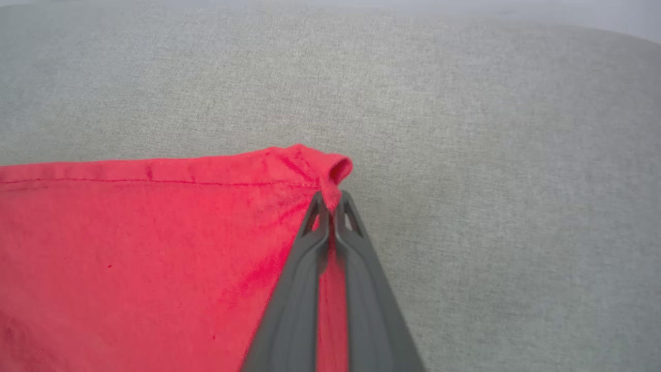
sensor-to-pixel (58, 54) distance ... 0.272 metres
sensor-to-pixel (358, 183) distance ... 0.192 metres
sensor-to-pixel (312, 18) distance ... 0.251 metres
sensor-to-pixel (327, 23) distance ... 0.246 metres
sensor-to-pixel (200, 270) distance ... 0.178 metres
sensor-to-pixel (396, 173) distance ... 0.192 metres
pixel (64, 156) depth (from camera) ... 0.225 metres
